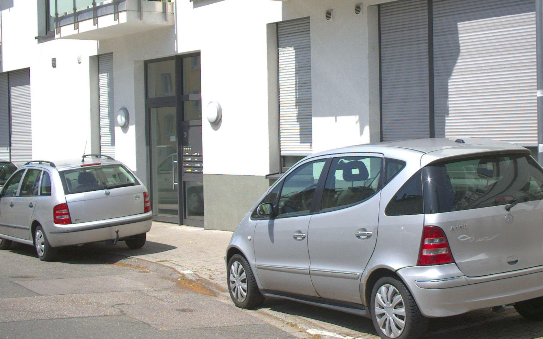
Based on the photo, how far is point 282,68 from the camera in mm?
15143

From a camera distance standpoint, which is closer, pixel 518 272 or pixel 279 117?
pixel 518 272

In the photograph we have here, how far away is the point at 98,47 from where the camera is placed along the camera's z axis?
20068 millimetres

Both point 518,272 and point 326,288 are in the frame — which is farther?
point 326,288

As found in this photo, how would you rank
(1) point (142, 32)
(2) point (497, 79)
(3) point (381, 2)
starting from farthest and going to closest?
(1) point (142, 32) > (3) point (381, 2) > (2) point (497, 79)

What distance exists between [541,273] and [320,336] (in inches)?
75.0

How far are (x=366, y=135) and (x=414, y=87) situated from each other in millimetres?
983

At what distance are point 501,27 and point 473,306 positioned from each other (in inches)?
211

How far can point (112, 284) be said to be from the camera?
461 inches

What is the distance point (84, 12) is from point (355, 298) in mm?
11906

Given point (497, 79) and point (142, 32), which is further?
point (142, 32)

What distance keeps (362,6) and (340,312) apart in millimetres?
6197

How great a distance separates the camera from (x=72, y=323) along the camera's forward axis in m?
8.78

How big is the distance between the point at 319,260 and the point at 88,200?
6079 mm

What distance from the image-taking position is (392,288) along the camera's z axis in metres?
7.50

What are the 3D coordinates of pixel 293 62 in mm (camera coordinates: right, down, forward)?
(365, -1596, 15036)

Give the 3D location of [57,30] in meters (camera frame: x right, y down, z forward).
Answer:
(-4.91, -3.11, 22.42)

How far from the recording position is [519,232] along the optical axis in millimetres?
7403

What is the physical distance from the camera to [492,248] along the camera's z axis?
24.1 feet

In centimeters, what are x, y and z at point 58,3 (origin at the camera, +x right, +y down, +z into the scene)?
(-489, -375, 2246)

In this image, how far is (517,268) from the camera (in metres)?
7.35

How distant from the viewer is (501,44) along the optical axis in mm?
11594

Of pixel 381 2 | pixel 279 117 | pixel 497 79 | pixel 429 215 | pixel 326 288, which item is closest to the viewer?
pixel 429 215
